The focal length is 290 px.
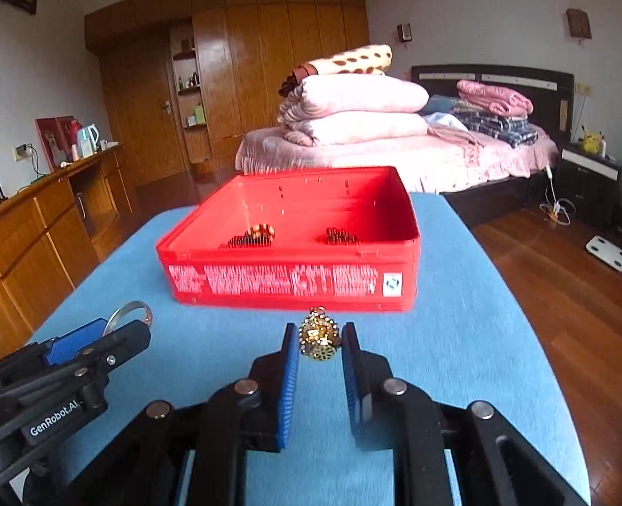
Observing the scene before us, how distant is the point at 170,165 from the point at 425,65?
3.428 metres

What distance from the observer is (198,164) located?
3.283 metres

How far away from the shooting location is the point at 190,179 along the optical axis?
3299 mm

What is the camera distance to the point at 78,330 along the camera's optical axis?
14.6 centimetres

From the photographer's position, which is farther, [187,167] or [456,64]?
[187,167]

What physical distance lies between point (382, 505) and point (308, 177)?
0.405 m

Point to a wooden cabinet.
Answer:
[37,236]

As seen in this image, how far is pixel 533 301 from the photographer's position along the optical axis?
86.5 centimetres

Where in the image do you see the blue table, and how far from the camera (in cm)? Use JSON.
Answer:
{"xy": [460, 340], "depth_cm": 19.9}

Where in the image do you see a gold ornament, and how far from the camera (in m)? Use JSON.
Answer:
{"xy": [319, 338], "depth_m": 0.124}

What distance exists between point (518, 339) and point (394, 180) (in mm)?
254

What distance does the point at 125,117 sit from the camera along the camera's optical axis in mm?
2955

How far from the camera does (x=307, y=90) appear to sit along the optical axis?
3.390ft

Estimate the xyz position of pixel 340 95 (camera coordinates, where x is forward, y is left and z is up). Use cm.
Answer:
(107.2, -11.6, 65.6)

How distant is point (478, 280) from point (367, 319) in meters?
0.128

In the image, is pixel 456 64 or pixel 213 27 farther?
pixel 213 27

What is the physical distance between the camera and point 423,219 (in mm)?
394

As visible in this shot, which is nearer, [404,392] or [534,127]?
[404,392]

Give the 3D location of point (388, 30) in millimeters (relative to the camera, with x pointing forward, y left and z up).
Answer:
(2780, -953, 2843)

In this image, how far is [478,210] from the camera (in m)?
1.316
